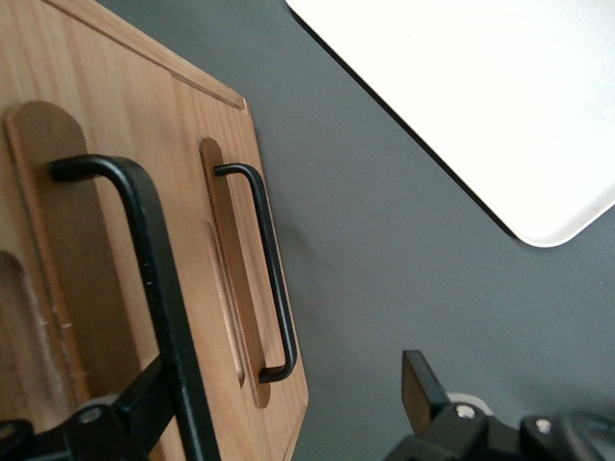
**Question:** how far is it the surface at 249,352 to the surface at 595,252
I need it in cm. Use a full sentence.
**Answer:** The distance separating the surface at 249,352 and the surface at 595,252 is roughly 33.9 cm.

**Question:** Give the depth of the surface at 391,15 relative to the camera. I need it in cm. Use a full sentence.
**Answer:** Along the camera's viewing axis, the surface at 391,15 is 35.4 cm out.

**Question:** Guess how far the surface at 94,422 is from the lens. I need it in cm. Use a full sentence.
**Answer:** The camera is separated from the surface at 94,422 by 9.5 cm.

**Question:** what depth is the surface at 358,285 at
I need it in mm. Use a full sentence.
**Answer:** The surface at 358,285 lies at roughly 402 mm from the camera.

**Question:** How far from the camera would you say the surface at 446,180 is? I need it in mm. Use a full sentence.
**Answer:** The z-distance from the camera to the surface at 446,180 is 369 mm.

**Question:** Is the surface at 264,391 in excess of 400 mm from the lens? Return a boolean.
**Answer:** False

